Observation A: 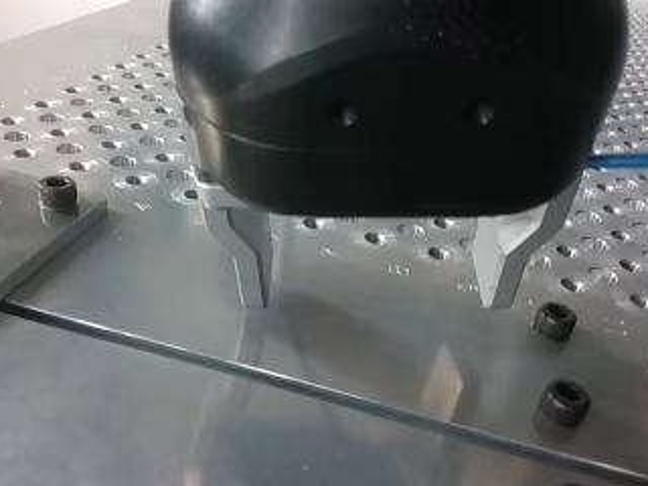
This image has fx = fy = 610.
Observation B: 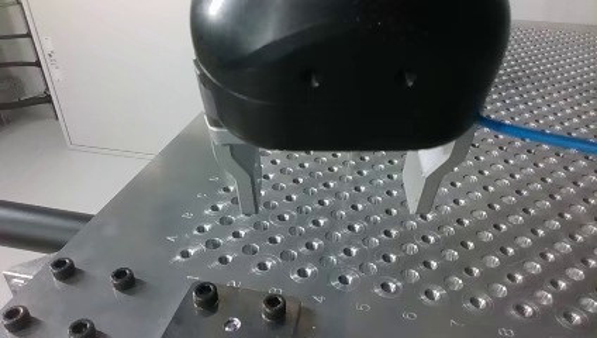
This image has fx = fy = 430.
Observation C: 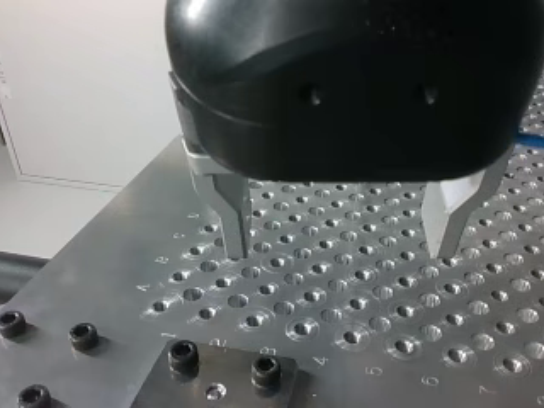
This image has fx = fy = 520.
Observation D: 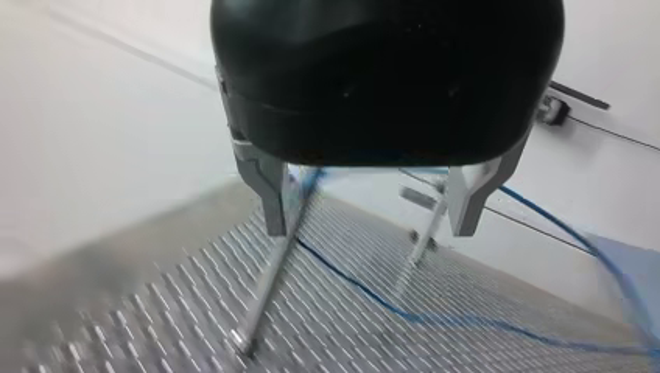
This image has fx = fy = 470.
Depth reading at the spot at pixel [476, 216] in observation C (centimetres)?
27.6

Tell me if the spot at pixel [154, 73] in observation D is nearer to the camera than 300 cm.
yes

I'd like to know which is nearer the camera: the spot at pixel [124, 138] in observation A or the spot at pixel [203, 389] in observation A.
spot at pixel [203, 389] in observation A

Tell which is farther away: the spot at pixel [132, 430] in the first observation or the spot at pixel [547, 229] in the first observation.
spot at pixel [547, 229] in the first observation

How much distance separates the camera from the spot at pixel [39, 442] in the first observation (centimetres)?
11.2

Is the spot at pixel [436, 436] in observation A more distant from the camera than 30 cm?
no

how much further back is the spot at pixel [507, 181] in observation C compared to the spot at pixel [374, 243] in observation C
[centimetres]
5.6

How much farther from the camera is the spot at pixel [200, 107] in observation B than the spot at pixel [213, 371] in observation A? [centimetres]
130.6

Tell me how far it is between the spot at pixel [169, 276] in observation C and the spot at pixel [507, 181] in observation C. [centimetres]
21.1

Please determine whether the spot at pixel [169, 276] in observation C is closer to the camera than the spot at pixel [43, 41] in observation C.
yes

